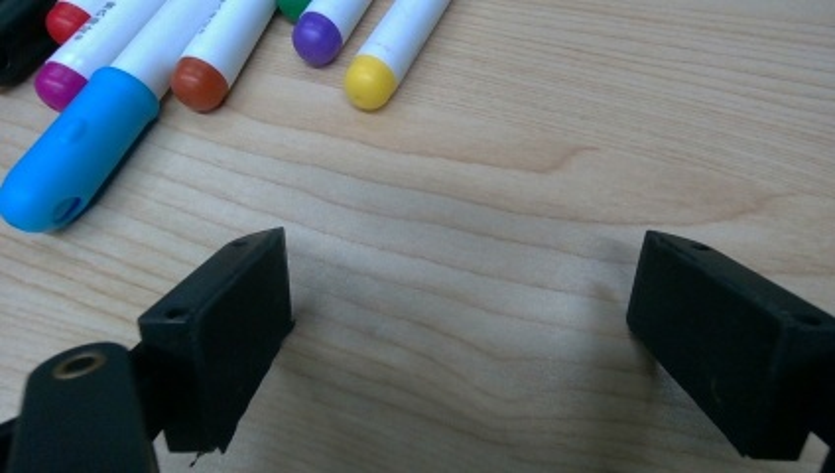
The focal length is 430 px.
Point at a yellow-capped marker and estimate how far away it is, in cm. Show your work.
Position in the image: (371, 79)
Edge pixels: (373, 35), (413, 60)
Size in the image = sqrt((413 - 373)^2 + (60 - 35)^2) = 47 px
True size: about 1.4 cm
Depth = focal length * true size / size in the image = 430 * 1.4 / 47 = 12.8 cm
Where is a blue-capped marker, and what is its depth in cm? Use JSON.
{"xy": [75, 156], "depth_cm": 10.8}
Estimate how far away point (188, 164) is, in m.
0.124
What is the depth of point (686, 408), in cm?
9.4
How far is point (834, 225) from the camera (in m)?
0.114
